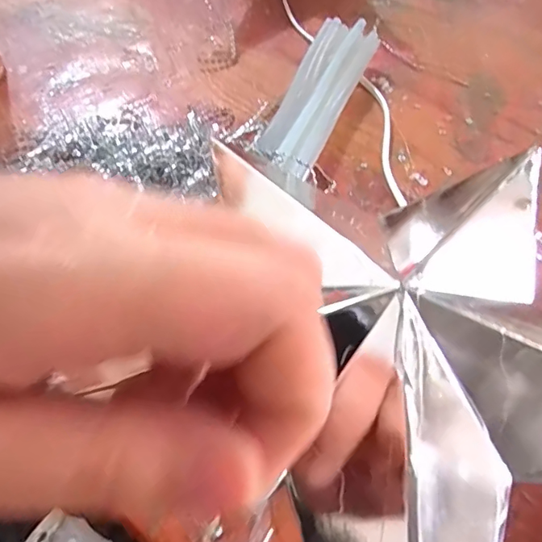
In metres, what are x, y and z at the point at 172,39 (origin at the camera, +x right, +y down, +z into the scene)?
(-0.089, -0.208, 0.440)

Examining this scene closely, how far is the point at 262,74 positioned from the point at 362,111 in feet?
0.310

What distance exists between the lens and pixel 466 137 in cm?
35.9

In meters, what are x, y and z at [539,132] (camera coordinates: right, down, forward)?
(0.199, -0.102, 0.363)

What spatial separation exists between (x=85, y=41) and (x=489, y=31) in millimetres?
365

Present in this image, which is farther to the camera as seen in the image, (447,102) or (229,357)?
(447,102)

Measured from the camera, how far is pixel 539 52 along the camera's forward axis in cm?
42.2

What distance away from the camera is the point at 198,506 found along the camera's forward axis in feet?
0.281

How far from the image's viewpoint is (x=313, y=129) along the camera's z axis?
332mm

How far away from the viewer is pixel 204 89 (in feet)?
1.300

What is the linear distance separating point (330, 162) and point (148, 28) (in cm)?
24.3

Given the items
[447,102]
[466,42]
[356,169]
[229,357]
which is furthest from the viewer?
[466,42]

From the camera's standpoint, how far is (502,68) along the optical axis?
0.409 metres

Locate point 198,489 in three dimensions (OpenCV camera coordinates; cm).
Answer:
(-1.3, 3.8, 8.6)

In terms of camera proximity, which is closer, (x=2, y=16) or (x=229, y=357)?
(x=229, y=357)

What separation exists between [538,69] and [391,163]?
7.11 inches

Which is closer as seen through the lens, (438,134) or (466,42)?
(438,134)

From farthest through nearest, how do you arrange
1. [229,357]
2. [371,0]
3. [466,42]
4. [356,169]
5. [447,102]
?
[371,0] → [466,42] → [447,102] → [356,169] → [229,357]

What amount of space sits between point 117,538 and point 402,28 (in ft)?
2.295

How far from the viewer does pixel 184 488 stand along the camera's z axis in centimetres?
8.6

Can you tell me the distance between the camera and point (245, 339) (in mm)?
82

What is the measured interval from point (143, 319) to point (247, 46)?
16.18 inches

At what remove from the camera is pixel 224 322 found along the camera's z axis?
3.16 inches
